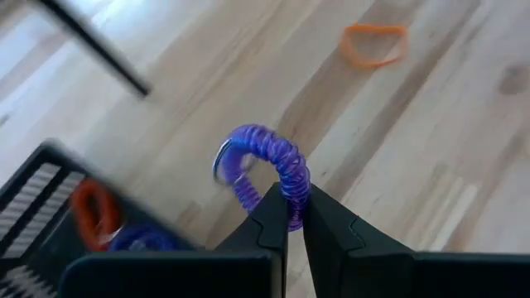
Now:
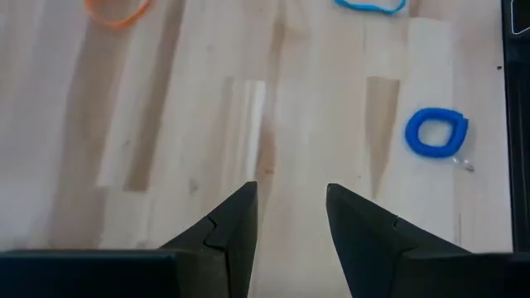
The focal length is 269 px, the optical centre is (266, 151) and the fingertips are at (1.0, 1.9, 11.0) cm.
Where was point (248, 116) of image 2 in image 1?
[447, 210]
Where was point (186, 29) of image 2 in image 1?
[421, 98]
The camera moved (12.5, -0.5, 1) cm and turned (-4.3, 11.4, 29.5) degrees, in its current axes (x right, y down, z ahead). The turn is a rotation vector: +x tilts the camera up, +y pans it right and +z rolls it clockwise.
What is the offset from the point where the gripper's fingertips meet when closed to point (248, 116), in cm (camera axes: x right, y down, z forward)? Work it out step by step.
Match in image 1: (447, 210)
Lens distortion: small
Without the rotation = (447, 210) rotated by (4.3, -11.4, -29.5) degrees = (379, 111)
Disparity in x = 379 - 248 = 131 px
Pixels from centre = 379 - 266 = 113 px
Depth = (focal length * move right - pixels from centre * move ahead) / disparity = (269 * 12.5 - 113 * 1) / 131 = (3362.5 - 113) / 131 = 3249.5 / 131 = 24.8 cm
Right of the camera = (x - centre x) * depth / focal length = (248 - 266) * 24.8 / 269 = -1.7 cm
Down from the camera = (y - centre y) * depth / focal length = (116 - 151) * 24.8 / 269 = -3.2 cm
Offset = (right, down, depth) - fingertips = (-1.7, -3.2, 24.8) - (1.0, 1.9, 11.0) = (-2.7, -5.1, 13.8) cm
Between the fingers? no
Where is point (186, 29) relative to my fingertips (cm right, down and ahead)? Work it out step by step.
Match in image 1: (421, 98)
Lens distortion: small
Without the rotation = (421, 98) rotated by (4.3, -11.4, -29.5) degrees = (314, 29)
Disparity in x = 314 - 186 = 128 px
Pixels from centre = 314 - 266 = 48 px
Depth = (focal length * move right - pixels from centre * move ahead) / disparity = (269 * 12.5 - 48 * 1) / 128 = (3362.5 - 48) / 128 = 3314.5 / 128 = 25.9 cm
Right of the camera = (x - centre x) * depth / focal length = (186 - 266) * 25.9 / 269 = -7.7 cm
Down from the camera = (y - centre y) * depth / focal length = (29 - 151) * 25.9 / 269 = -11.7 cm
Offset = (right, down, depth) - fingertips = (-7.7, -11.7, 25.9) - (1.0, 1.9, 11.0) = (-8.7, -13.6, 14.9) cm
Between the fingers? no
